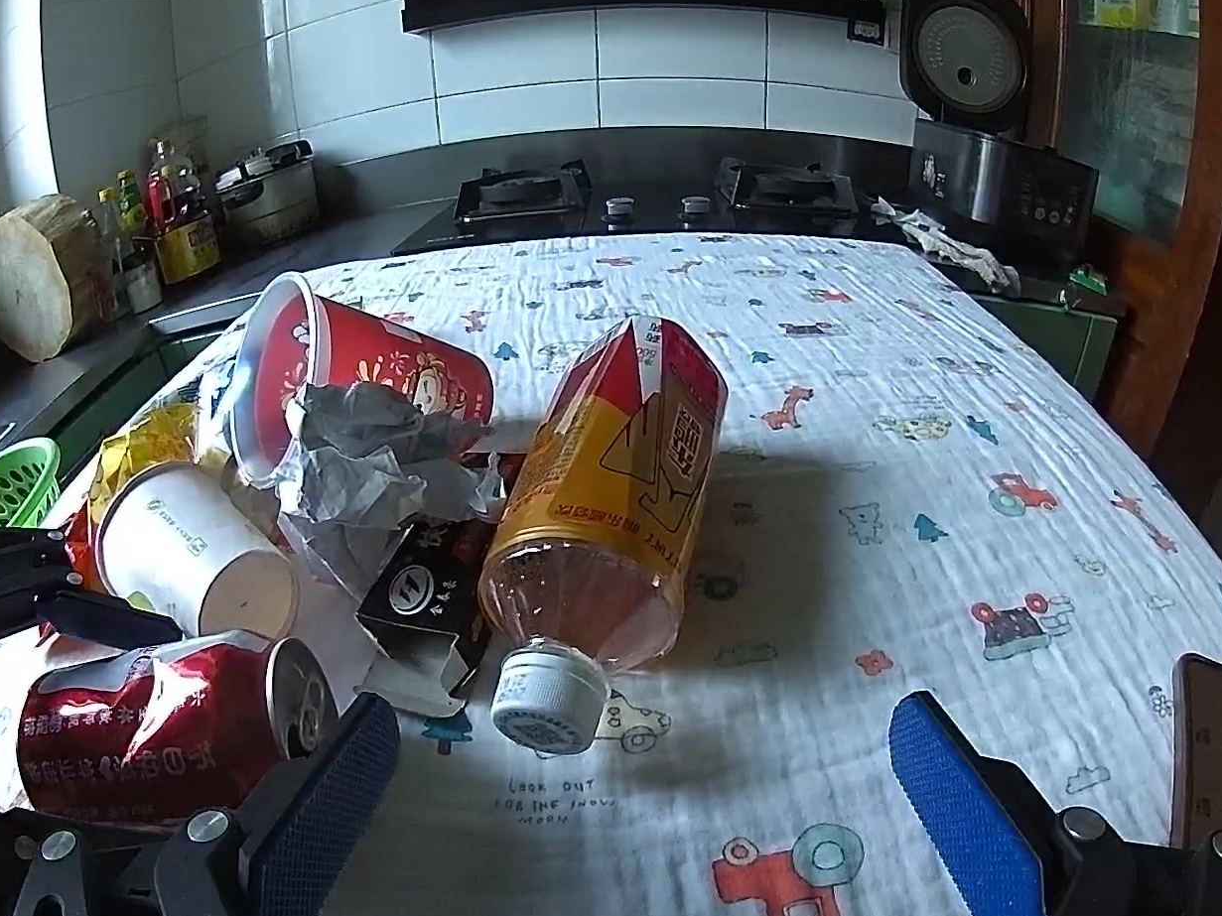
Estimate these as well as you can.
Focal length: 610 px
Q: Give me the width of the white lid located at (549, 700), please. Roughly is fine. Tell me briefly.
A: I'd put it at 29 millimetres.
Q: Looking at this photo, what's the depth of the rice cooker located at (268, 194)? Roughly is fine. Tell me briefly.
A: The rice cooker located at (268, 194) sits about 871 millimetres away.
Q: What depth would a depth sensor at the camera report for the white lid located at (549, 700)? Roughly is fine. Tell me briefly.
A: Its depth is about 153 millimetres.
